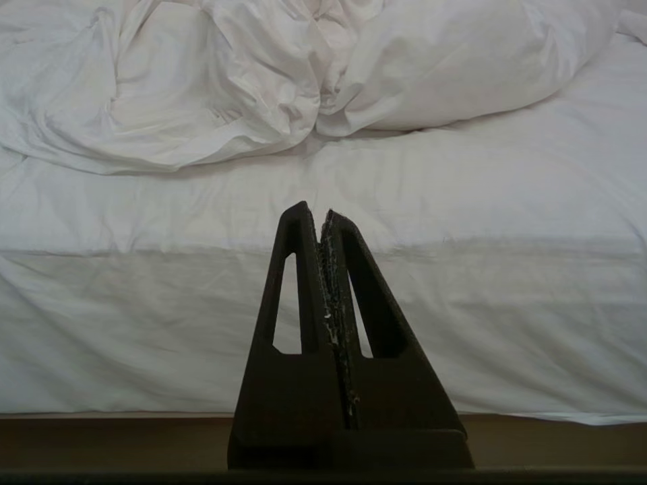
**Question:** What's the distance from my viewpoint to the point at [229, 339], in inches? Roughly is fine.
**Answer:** 16in

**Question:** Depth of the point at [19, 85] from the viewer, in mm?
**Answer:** 506mm

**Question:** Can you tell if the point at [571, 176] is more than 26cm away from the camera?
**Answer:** yep

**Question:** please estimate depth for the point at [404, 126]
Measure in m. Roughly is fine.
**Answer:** 0.47m

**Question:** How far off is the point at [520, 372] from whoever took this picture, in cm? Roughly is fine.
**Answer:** 45cm

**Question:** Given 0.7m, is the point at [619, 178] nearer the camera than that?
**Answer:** yep

